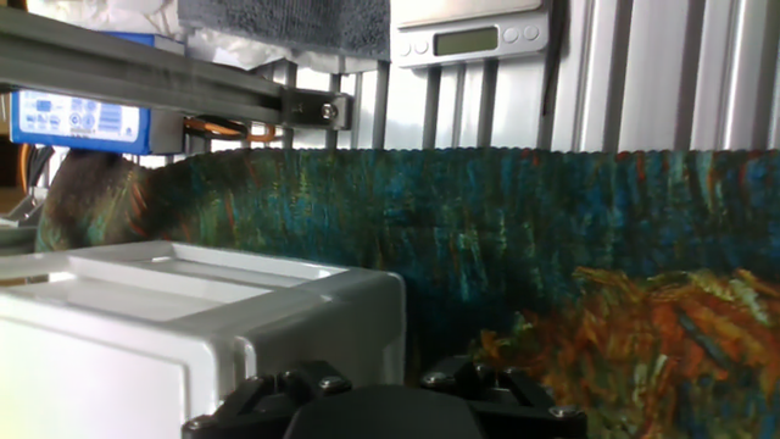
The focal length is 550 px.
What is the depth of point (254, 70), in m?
0.441
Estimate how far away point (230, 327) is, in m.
0.243
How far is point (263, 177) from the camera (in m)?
0.445
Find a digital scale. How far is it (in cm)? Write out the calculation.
Location: (445, 31)
Opposite edges: (391, 34), (549, 34)
Span in pixels = 549 - 391 = 158 px
Real span ~ 10.3 cm
Depth = focal length * real span / span in pixels = 550 * 10.3 / 158 = 35.9 cm
